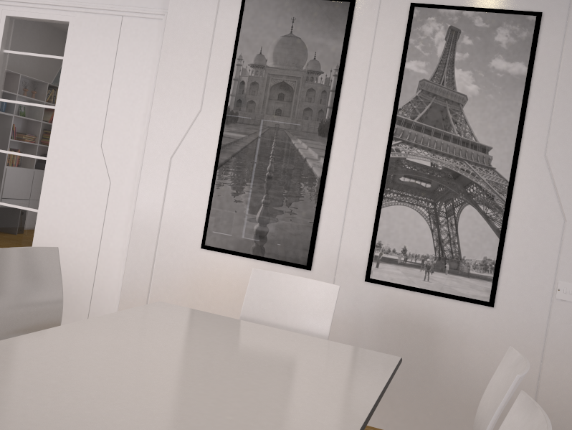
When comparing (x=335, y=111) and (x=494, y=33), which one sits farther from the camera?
(x=335, y=111)

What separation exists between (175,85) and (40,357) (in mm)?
2764

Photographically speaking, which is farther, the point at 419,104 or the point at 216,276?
the point at 216,276

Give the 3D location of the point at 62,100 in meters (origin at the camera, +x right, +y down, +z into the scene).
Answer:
(-1.73, -0.88, 4.89)

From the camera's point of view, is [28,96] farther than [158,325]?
Yes

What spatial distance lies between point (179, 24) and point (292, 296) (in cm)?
224

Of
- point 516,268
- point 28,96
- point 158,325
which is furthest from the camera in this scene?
point 28,96

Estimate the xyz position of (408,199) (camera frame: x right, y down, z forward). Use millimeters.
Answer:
(759, -94, 3934)

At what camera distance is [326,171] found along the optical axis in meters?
4.09

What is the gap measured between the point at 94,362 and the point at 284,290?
1.38 metres

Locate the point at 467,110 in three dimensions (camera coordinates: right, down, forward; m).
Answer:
(1.11, -0.63, 3.83)

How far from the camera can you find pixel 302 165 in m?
4.13

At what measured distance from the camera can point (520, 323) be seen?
3755mm

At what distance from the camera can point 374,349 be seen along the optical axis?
4.00m

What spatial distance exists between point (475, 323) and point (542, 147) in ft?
3.67

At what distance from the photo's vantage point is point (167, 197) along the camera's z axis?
14.5 ft

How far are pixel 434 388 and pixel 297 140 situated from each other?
177 centimetres

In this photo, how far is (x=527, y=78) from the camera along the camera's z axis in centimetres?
374

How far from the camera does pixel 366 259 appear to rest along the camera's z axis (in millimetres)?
4024

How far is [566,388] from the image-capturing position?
3681mm

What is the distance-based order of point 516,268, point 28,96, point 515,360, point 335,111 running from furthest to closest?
point 28,96, point 335,111, point 516,268, point 515,360

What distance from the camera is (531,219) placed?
3740 millimetres

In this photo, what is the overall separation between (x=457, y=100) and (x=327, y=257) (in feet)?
4.17
